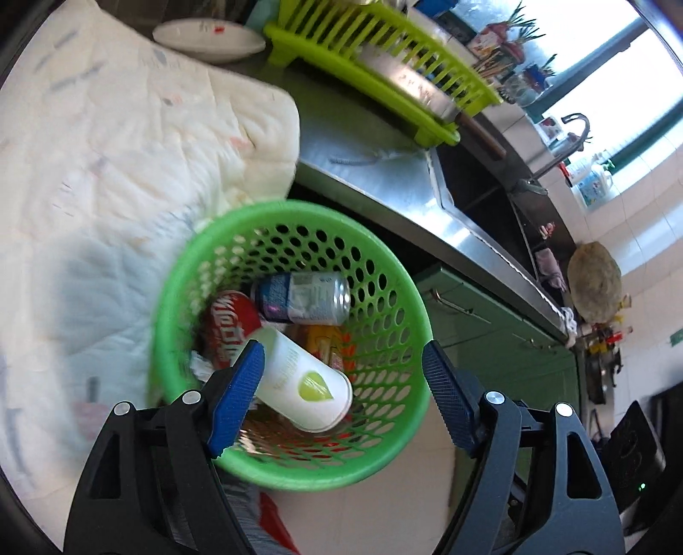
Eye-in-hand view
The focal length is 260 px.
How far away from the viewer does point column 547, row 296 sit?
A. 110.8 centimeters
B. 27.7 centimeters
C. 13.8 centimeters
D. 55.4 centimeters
D. 55.4 centimeters
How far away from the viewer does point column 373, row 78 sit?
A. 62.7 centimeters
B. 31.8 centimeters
B. 31.8 centimeters
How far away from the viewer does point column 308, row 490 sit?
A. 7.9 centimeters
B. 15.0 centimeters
B. 15.0 centimeters
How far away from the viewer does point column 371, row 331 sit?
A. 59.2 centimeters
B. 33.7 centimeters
B. 33.7 centimeters
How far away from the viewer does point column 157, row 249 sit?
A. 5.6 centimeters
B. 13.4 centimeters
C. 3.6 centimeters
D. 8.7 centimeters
B. 13.4 centimeters
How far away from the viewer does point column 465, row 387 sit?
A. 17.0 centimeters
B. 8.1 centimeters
B. 8.1 centimeters
